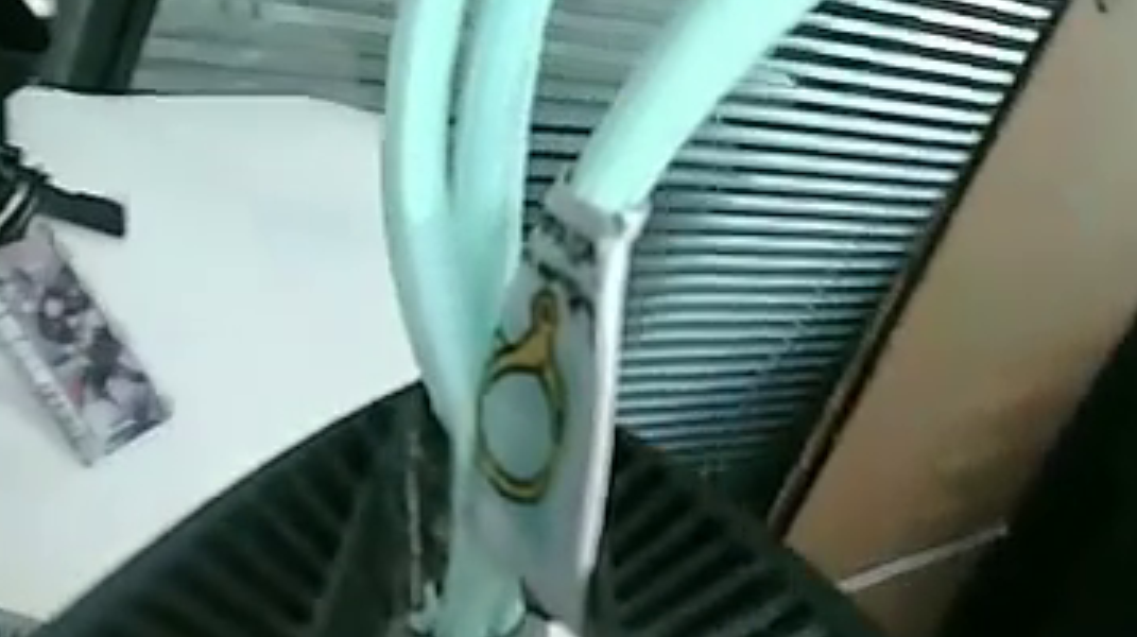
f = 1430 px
Question: Which object has the smaller footprint in reality, the small tag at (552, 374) or the small card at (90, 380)?
(A) the small tag
(B) the small card
Answer: A

Question: Imagine the robot picked up the small tag and placed it at the small card. Would it have moved the object closer to the camera or farther from the camera?
(A) farther
(B) closer
Answer: A

Question: Consider the small card. Is the small tag to its right or its left in the image?
(A) right
(B) left
Answer: A

